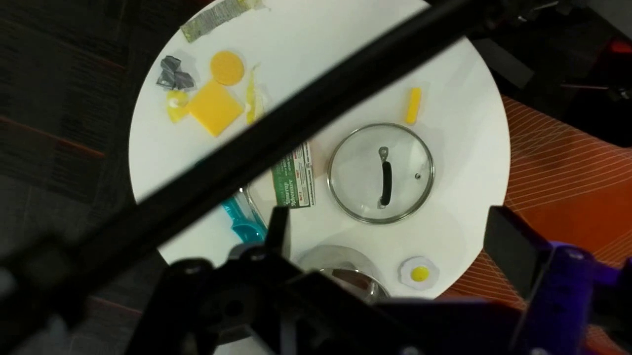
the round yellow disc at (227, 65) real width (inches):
1.9
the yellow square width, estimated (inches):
2.6
